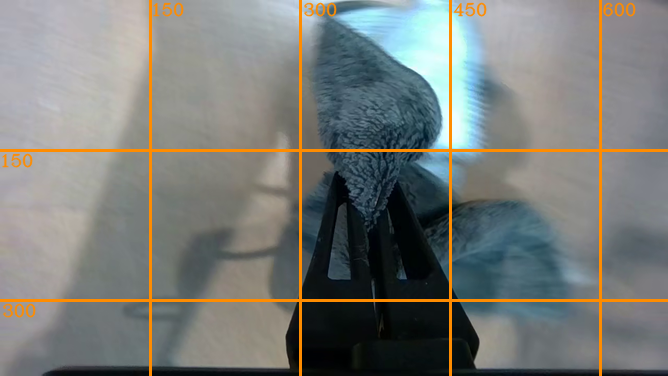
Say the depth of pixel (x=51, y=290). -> Around 0.256 m.
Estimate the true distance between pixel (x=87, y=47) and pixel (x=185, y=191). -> ~0.100 m
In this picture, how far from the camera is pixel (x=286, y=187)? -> The depth is 0.224 m.
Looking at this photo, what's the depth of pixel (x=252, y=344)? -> About 0.268 m from the camera.
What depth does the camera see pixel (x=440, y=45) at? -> 0.176 m or so.
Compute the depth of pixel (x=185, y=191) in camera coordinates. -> That's 0.227 m.
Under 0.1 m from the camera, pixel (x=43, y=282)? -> no
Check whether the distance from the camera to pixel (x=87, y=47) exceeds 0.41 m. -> no
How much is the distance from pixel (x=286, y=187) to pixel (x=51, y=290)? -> The distance is about 0.201 m.
